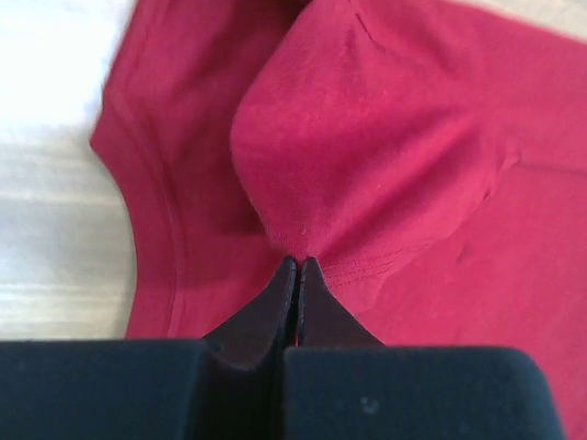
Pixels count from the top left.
pixel [482, 71] camera distance: 26.5 cm
the cloth at [403, 153] z distance from camera: 24.0 cm
pixel [555, 235] depth (from camera): 32.9 cm
distance camera to pixel [490, 230]: 30.0 cm
depth at pixel [30, 1]: 18.1 cm
distance from camera to pixel [526, 66]: 27.9 cm
pixel [218, 83] → the cloth at [403, 153] length: 10.7 cm
